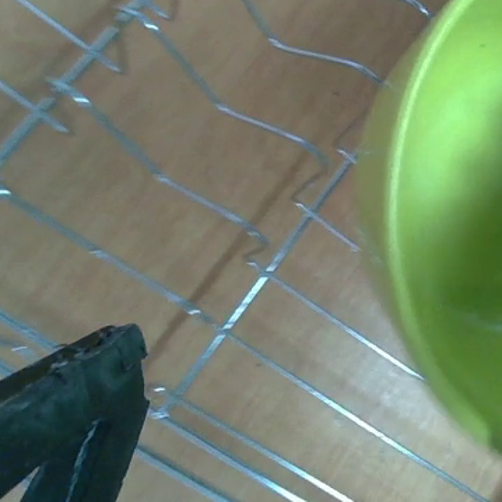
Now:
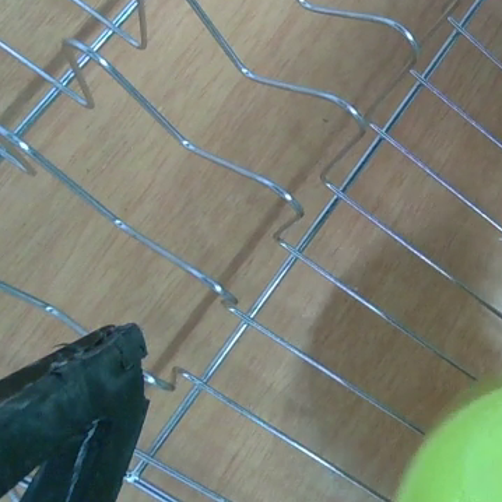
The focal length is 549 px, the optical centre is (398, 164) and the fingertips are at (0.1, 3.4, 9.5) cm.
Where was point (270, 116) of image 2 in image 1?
[285, 89]
